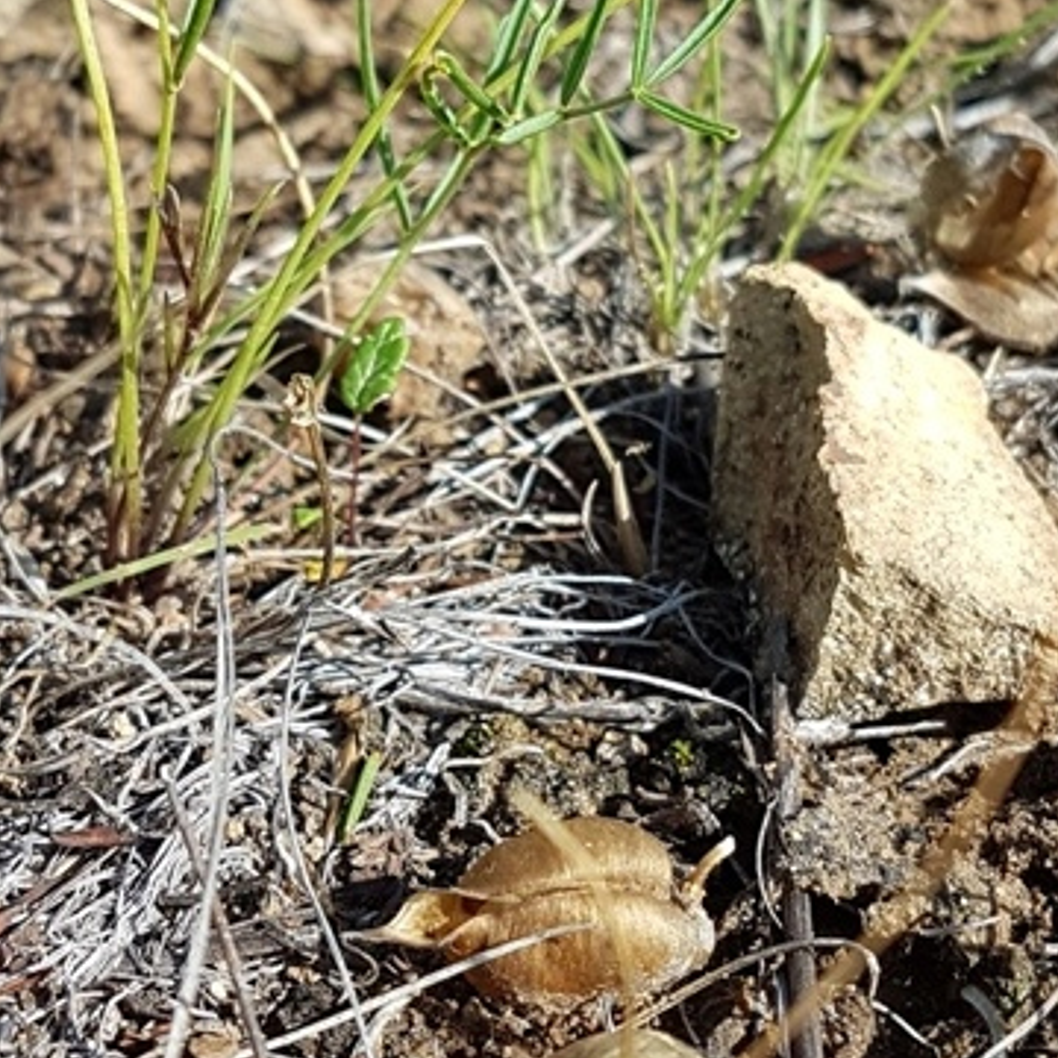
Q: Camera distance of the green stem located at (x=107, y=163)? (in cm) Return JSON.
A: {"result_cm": 23.1}
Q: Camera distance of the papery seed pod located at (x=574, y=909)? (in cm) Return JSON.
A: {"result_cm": 23.0}
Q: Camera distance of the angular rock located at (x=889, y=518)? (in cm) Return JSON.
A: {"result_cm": 24.1}
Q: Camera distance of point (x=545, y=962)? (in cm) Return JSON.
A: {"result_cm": 23.0}
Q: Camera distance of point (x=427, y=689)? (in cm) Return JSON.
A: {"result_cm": 24.8}
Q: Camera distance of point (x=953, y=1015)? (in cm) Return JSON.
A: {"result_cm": 23.3}
